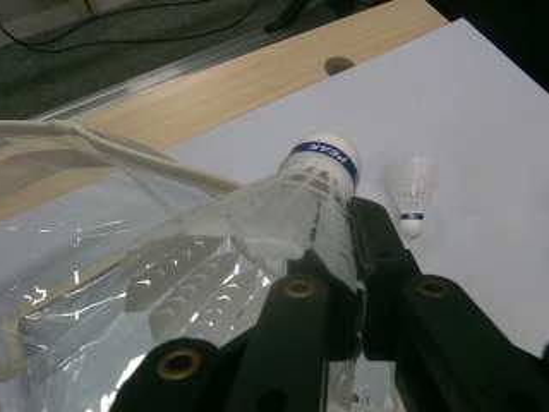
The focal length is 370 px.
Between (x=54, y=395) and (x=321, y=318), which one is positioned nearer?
(x=321, y=318)

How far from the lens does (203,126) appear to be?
0.46 m

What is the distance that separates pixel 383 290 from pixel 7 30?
164.6cm

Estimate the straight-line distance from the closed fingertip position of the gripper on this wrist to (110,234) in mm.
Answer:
315

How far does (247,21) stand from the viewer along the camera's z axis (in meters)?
1.48

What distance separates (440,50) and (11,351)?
0.62m

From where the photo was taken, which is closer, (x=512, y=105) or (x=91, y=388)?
(x=91, y=388)

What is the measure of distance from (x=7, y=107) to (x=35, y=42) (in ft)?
0.88

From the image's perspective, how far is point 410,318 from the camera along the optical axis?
0.215ft

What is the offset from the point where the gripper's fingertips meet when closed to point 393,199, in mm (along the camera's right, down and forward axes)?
(118, -14, 308)

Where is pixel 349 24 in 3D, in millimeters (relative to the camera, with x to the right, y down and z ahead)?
(118, -285, 575)

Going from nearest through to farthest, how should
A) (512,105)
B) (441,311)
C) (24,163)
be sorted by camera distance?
1. (441,311)
2. (24,163)
3. (512,105)

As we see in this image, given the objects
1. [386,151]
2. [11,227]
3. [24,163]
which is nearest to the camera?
[24,163]

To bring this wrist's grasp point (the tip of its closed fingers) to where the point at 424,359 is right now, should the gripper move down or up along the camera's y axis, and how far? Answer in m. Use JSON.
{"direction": "down", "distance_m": 0.018}

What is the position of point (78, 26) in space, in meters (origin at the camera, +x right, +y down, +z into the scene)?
(-0.682, -0.627, 1.362)

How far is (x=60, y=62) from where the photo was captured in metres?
1.29

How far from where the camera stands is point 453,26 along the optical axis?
1.873 feet

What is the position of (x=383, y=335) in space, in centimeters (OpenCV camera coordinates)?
(2.3, 2.8, 7.8)

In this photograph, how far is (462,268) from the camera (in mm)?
391

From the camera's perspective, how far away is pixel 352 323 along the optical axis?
0.263 ft

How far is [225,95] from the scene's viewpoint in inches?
19.13

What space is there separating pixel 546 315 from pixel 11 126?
1.630 ft

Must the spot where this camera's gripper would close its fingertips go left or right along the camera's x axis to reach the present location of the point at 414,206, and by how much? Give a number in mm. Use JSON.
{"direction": "right", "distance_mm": 130}

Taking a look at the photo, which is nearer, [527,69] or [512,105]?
[512,105]

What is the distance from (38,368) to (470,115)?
0.56 m

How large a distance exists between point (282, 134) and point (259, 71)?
123 mm

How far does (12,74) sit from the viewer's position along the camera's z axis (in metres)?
1.26
